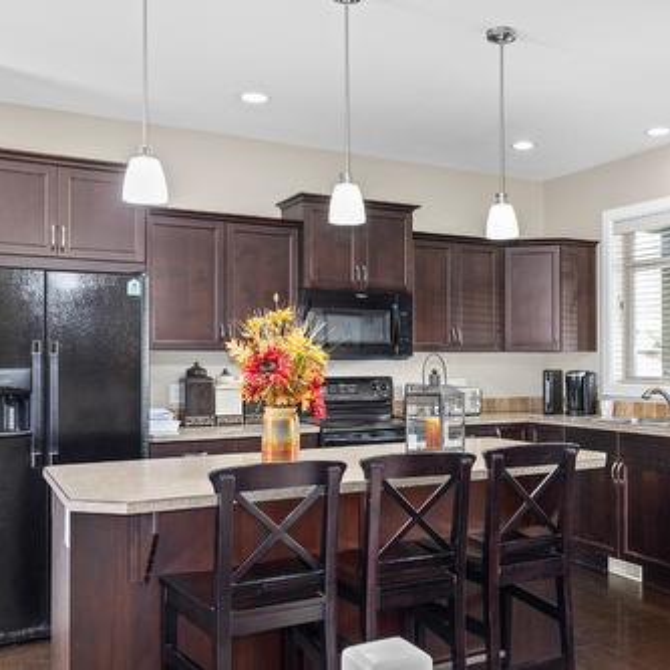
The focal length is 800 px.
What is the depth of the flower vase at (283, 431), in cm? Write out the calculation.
Endpoints: (280, 406), (280, 461)
True size ≈ 20.9 cm
Size in pixels = 461 - 406 = 55 px
Depth = focal length · true size / size in pixels = 800 · 20.9 / 55 = 304.0 cm
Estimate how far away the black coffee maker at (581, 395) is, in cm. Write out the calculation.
Endpoints: (581, 370), (581, 416)
True size ≈ 34.0 cm
Size in pixels = 416 - 370 = 46 px
Depth = focal length · true size / size in pixels = 800 · 34.0 / 46 = 591.3 cm
